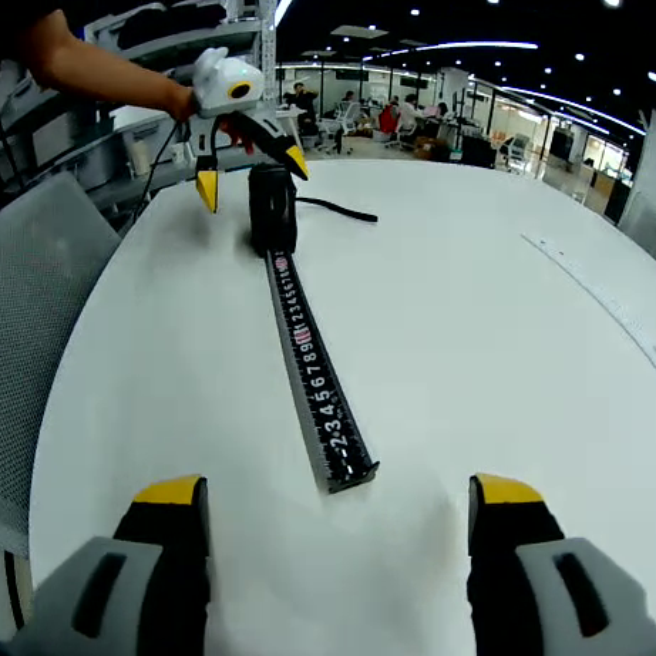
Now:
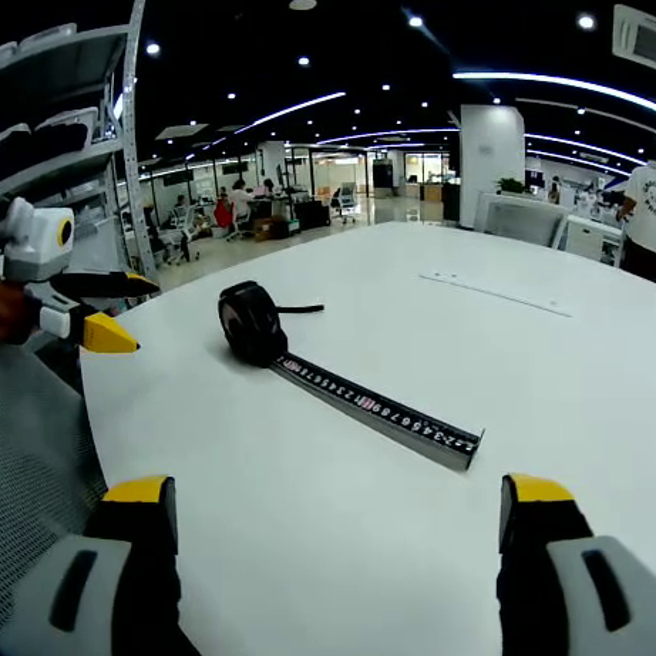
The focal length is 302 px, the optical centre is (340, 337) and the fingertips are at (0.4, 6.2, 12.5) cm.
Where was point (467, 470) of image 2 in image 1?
[331, 494]
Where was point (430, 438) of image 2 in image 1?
[319, 422]
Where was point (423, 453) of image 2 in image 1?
[303, 432]
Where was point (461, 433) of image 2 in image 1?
[359, 442]
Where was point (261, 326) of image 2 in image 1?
[275, 210]
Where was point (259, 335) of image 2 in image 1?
[270, 219]
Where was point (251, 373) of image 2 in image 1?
[246, 257]
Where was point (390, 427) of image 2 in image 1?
[297, 377]
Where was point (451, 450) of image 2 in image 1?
[324, 457]
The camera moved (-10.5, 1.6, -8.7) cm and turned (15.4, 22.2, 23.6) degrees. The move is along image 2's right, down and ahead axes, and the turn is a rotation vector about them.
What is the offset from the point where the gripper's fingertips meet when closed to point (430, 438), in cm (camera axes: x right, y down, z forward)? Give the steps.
Match in image 1: (319, 422)
Lens distortion: small
Without the rotation = (319, 422) rotated by (-15.4, -22.2, -23.6) degrees = (249, 560)
Parallax in x = 249 − 430 = -181 px
Pixels from centre = 249 − 340 = -91 px
Depth = (focal length × move right − pixels from centre × move ahead) ÷ parallax = (302 × (-10.5) − (-91) × (-8.7)) ÷ (-181) = (-3171 − 791.7) ÷ (-181) = -3962.7 ÷ (-181) = 21.9 cm
Right of the camera ≈ 7.0 cm
Down from the camera ≈ 7.9 cm
Offset = (right, down, depth) − fingertips = (7.0, 7.9, 21.9) − (0.4, 6.2, 12.5) = (6.6, 1.7, 9.4) cm
Between the fingers? no
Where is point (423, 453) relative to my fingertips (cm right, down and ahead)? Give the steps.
Match in image 1: (303, 432)
Lens distortion: small
Without the rotation = (303, 432) rotated by (-15.4, -22.2, -23.6) degrees = (234, 586)
Parallax in x = 234 − 423 = -189 px
Pixels from centre = 234 − 340 = -106 px
Depth = (focal length × move right − pixels from centre × move ahead) ÷ parallax = (302 × (-10.5) − (-106) × (-8.7)) ÷ (-189) = (-3171 − 922.2) ÷ (-189) = -4093.2 ÷ (-189) = 21.7 cm
Right of the camera ≈ 6.4 cm
Down from the camera ≈ 9.0 cm
Offset = (right, down, depth) − fingertips = (6.4, 9.0, 21.7) − (0.4, 6.2, 12.5) = (6.0, 2.8, 9.2) cm
Between the fingers? no
